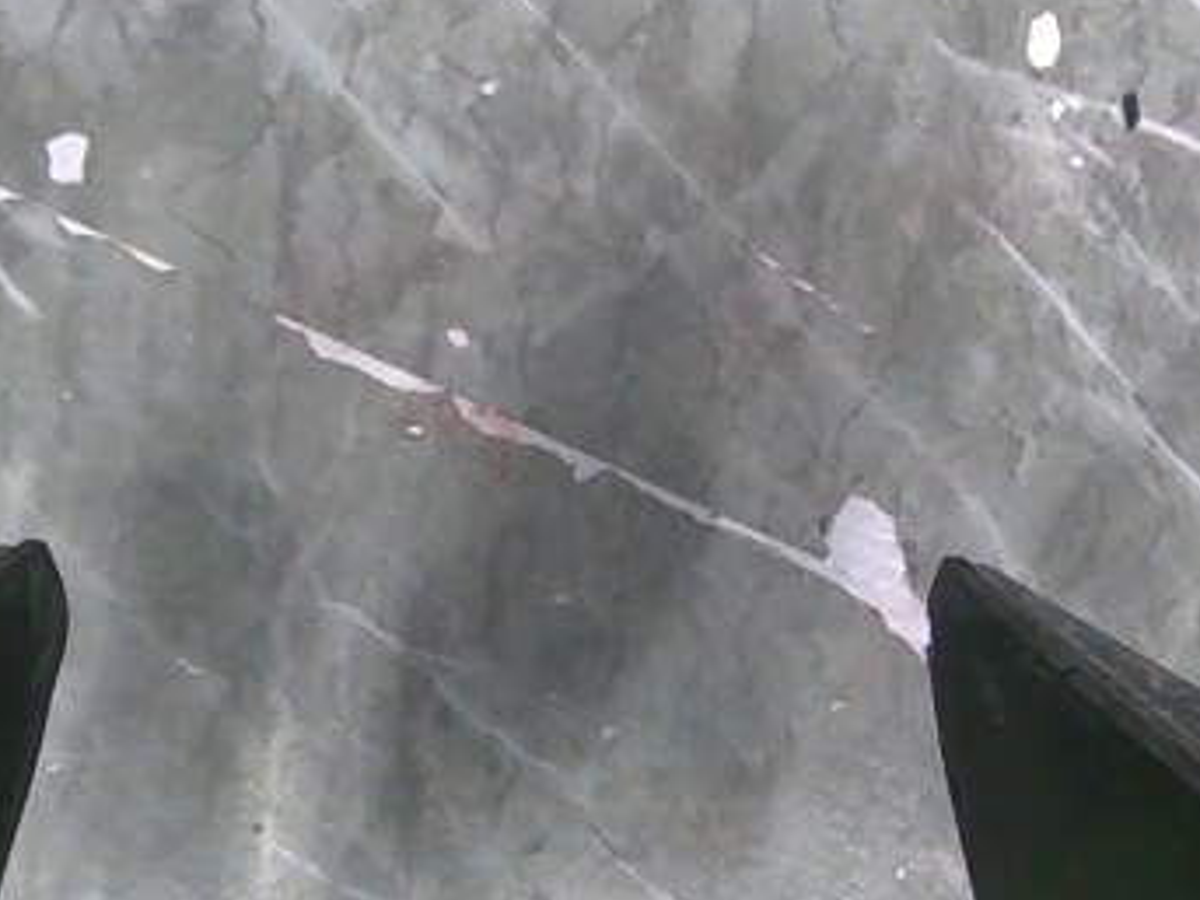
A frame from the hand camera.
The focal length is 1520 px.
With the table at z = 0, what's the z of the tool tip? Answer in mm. 64 mm
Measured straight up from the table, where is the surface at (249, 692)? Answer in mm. 0 mm
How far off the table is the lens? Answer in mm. 214 mm
